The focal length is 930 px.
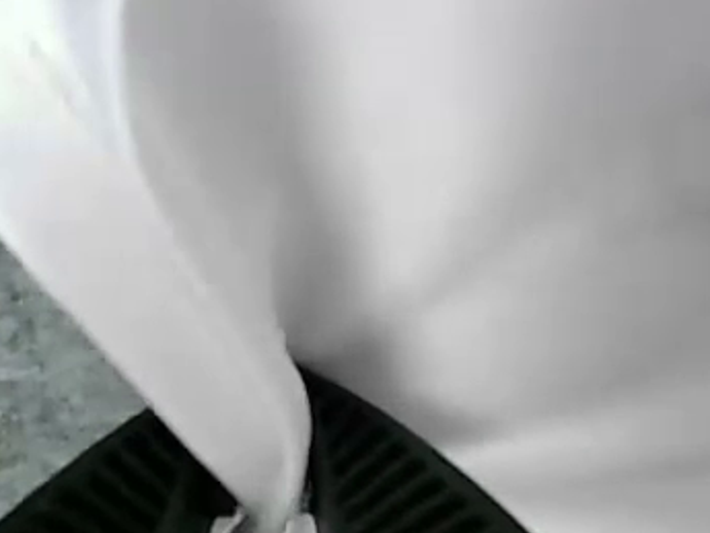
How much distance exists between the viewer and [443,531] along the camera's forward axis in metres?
0.097

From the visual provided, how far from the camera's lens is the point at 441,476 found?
0.344 ft

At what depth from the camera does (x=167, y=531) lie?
0.097m

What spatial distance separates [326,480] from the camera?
107mm

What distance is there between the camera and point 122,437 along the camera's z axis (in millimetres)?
109

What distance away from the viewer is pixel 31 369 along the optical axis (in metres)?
0.109

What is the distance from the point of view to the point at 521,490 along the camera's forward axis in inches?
5.09

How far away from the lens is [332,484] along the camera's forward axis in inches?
4.13

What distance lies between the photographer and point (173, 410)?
111 millimetres
